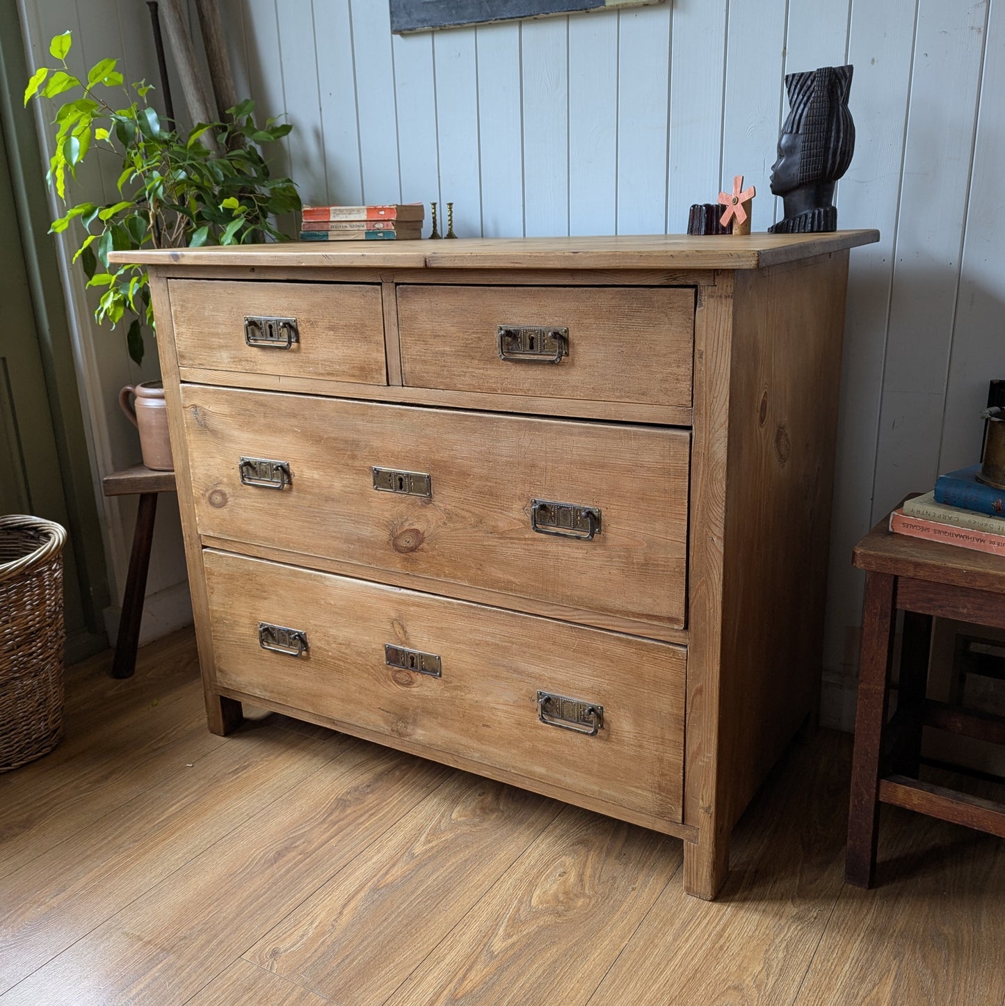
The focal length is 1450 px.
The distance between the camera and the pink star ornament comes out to 2.17 metres.
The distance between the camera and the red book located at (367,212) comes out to 2.42 metres.
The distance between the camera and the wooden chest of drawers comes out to 2.01 metres.
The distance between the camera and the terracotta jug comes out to 2.61 metres.
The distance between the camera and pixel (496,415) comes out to 2.00 metres.
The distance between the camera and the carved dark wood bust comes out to 2.09 metres.
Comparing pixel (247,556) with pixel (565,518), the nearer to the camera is pixel (565,518).
